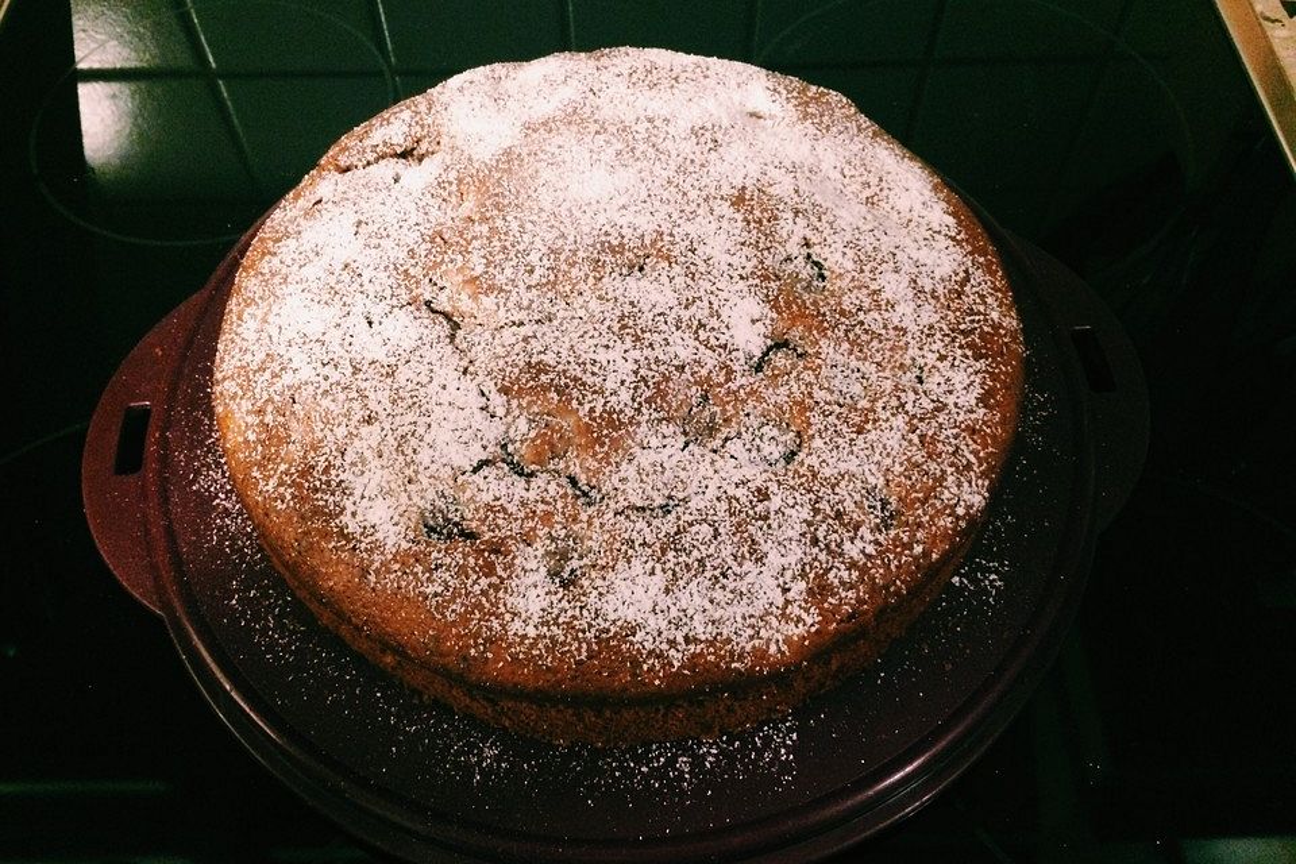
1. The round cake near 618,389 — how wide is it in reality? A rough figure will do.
Close to 25 cm.
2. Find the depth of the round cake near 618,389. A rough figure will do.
39 cm, roughly.
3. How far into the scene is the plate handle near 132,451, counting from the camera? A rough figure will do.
Somewhere near 46 cm.
